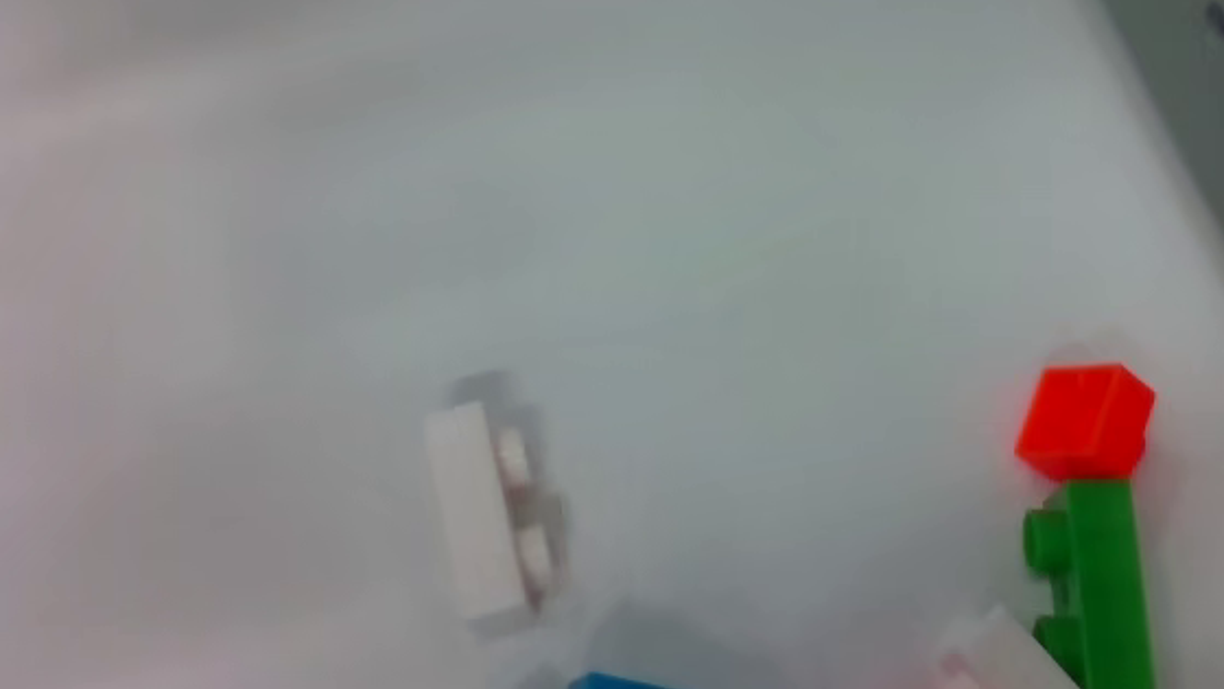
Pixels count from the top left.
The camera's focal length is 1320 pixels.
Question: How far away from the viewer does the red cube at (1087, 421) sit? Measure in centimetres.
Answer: 20.1 centimetres

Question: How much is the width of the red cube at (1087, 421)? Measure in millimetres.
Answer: 18 millimetres

